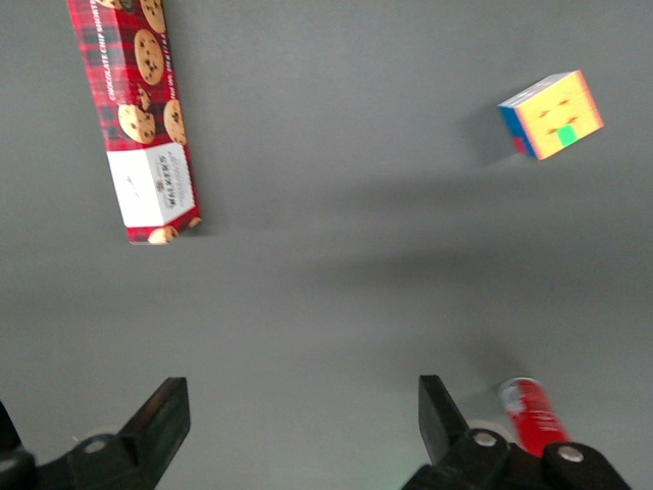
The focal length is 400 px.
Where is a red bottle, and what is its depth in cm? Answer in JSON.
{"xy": [531, 413], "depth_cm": 45.9}
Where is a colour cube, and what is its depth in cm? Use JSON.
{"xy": [551, 115], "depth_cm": 35.5}
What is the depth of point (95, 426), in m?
0.603
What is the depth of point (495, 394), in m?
0.523
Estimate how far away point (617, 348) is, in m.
0.485
